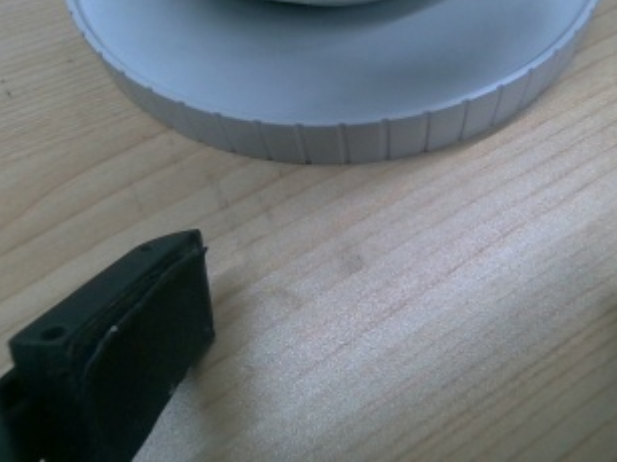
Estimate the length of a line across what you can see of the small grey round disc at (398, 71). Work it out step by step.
Actual span ≈ 12.9 cm
Opposite edges: (109, 71), (561, 71)
Span in pixels = 561 − 109 = 452 px
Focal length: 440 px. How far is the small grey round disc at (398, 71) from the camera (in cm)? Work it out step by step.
Distance from the camera = focal length × actual span / span in pixels = 440 × 12.9 / 452 = 12.6 cm
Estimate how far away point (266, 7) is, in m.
0.127
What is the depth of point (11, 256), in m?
0.112
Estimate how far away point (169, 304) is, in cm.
7.4
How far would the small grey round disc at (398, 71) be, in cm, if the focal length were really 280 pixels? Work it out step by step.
Distance from the camera = focal length × actual span / span in pixels = 280 × 12.9 / 452 = 8.0 cm
